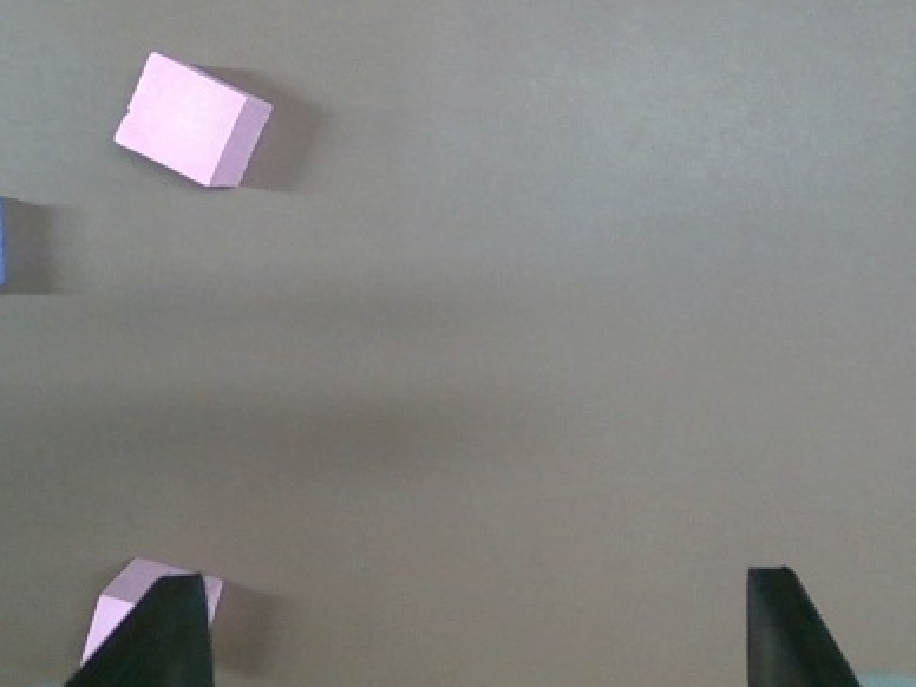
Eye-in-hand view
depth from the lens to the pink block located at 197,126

It's roughly 54.2cm from the lens.

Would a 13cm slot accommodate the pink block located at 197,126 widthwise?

Yep.

